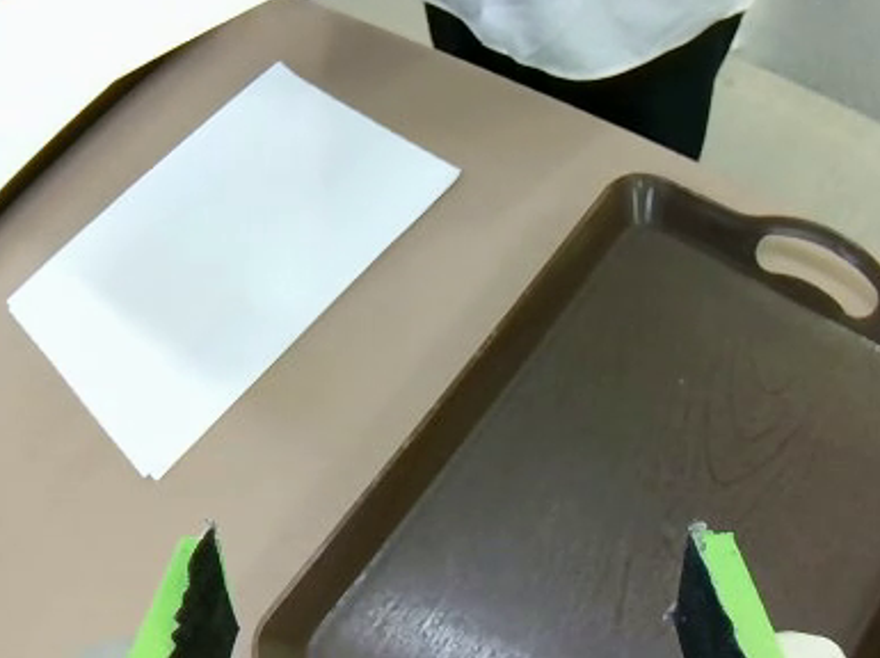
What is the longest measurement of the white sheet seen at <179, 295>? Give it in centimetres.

My estimate is 30.2 centimetres.

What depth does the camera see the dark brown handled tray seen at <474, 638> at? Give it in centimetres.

Approximately 42.5 centimetres.

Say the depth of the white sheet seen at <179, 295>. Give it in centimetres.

58.8 centimetres from the camera.

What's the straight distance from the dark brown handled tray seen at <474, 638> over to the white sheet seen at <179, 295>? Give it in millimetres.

About 323 millimetres.

